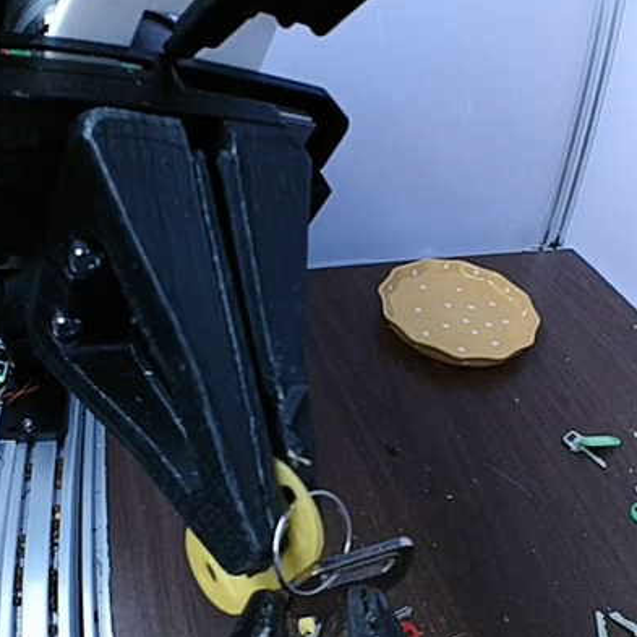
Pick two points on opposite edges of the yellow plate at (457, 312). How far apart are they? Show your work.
True size ~ 19.4 cm
Edges: (380, 285), (534, 340)
Size in pixels = sqrt((534 - 380)**2 + (340 - 285)**2) = 164 px
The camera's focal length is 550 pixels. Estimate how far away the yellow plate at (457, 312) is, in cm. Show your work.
Depth = focal length * true size / size in pixels = 550 * 19.4 / 164 = 65.1 cm
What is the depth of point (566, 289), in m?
0.722
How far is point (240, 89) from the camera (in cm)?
12.2
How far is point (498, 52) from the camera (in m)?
0.663
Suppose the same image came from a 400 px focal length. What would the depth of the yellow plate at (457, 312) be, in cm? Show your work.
Depth = focal length * true size / size in pixels = 400 * 19.4 / 164 = 47.3 cm
